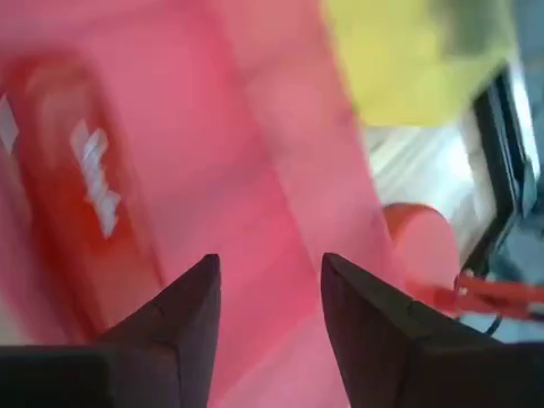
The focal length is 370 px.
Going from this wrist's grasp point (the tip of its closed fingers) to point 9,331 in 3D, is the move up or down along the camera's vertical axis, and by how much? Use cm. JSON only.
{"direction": "down", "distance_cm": 3.9}

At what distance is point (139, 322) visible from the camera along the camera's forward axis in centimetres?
6.2

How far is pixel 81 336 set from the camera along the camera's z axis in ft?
0.525

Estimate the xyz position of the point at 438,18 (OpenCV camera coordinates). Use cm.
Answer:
(17.1, -19.2, 39.5)

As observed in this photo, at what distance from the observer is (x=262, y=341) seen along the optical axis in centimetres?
25.8

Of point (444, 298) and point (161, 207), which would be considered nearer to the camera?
point (161, 207)

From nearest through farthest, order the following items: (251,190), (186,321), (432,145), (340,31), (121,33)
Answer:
1. (186,321)
2. (121,33)
3. (251,190)
4. (340,31)
5. (432,145)

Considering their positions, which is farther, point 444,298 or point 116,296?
point 444,298

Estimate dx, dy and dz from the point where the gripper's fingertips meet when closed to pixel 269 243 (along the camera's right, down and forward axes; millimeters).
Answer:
(-3, 8, 150)

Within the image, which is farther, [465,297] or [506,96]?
[506,96]

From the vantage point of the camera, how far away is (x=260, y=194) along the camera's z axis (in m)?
0.253

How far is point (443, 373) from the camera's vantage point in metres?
0.055

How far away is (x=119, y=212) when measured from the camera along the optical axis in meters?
0.149

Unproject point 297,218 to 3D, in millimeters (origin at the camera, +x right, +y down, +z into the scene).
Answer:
(18, 11, 275)

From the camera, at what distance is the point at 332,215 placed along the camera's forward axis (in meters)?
0.284

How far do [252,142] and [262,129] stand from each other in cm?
1.3

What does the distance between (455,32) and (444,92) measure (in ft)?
0.390

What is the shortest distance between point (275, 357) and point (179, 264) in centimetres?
10.7

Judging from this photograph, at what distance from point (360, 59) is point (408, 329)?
287 mm

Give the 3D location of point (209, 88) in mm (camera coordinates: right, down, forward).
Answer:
(-39, -71, 225)

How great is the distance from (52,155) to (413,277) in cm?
30.0

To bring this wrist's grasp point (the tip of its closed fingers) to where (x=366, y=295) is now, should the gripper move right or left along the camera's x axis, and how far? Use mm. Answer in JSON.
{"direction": "right", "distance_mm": 19}

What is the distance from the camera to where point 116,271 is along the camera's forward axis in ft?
0.492

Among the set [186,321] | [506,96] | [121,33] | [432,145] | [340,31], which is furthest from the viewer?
[506,96]

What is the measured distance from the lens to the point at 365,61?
1.033 ft

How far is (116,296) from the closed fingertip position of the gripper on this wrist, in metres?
0.082

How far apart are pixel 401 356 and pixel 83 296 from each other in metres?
0.130
